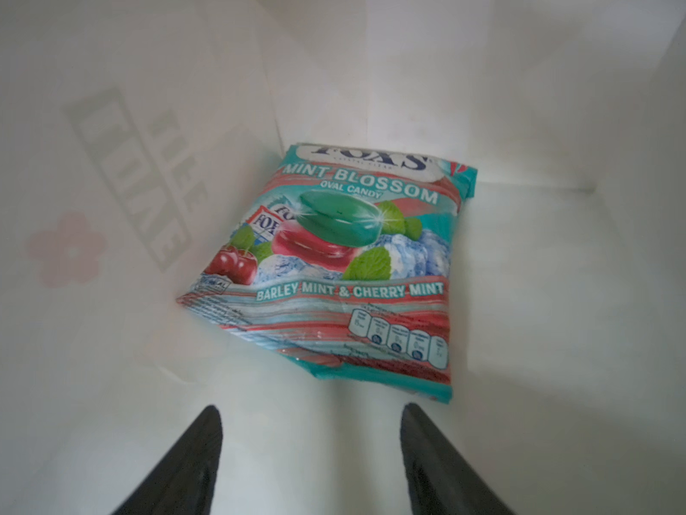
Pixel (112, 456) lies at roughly 5.7 in from the camera.
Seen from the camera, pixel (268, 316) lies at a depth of 6.6 in.
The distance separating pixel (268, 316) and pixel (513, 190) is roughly 6.7 in.
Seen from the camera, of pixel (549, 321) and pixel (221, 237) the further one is pixel (221, 237).
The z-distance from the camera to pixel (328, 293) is 6.8 in.
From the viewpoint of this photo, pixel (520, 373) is 6.7 in away.
